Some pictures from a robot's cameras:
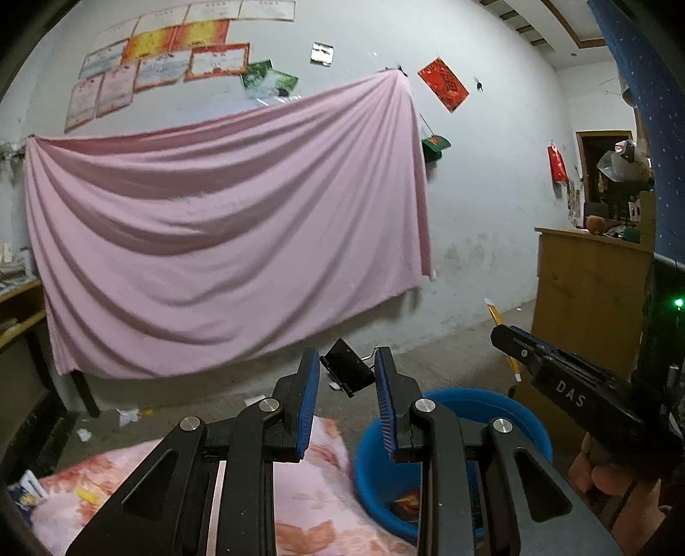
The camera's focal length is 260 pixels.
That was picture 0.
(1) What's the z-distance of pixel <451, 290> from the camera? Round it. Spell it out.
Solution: one hundred forty-three centimetres
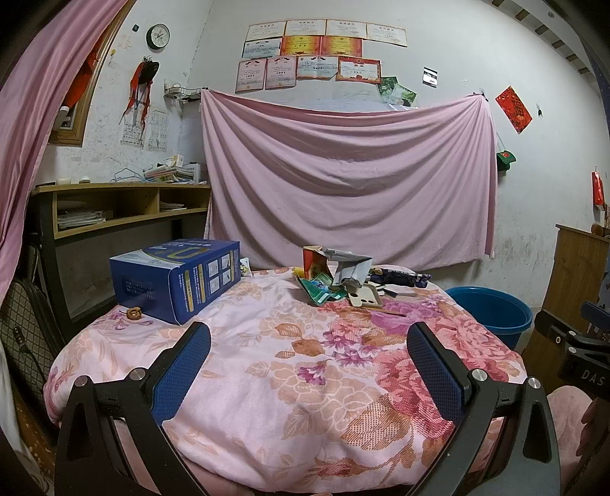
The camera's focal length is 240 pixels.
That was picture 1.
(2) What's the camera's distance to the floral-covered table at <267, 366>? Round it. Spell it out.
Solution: nineteen centimetres
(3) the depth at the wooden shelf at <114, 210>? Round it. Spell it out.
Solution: seventy-eight centimetres
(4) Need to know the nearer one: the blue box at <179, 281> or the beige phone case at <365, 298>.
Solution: the blue box
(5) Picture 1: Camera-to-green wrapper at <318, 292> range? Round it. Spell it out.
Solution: thirty-five centimetres
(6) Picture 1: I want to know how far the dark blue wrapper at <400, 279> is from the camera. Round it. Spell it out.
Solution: thirty-nine centimetres
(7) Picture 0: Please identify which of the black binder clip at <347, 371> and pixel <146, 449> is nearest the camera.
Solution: the black binder clip at <347, 371>
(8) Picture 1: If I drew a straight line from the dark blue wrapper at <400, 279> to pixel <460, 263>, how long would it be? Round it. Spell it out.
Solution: one hundred twenty-two centimetres
